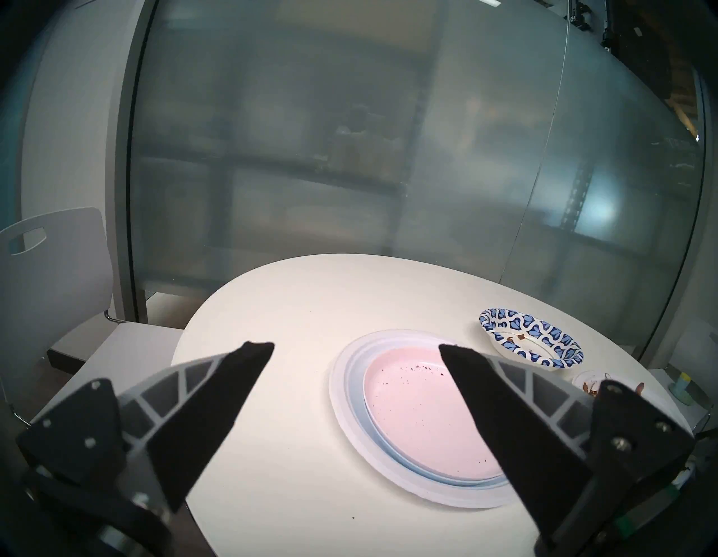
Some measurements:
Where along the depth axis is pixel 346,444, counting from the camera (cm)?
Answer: 24.0 cm
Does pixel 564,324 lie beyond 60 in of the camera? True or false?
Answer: False
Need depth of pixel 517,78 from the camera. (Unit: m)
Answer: 0.765 m
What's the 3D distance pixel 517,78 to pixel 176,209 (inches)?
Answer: 46.7 in
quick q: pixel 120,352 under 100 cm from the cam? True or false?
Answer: True
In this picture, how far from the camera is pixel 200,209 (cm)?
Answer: 83.5 cm
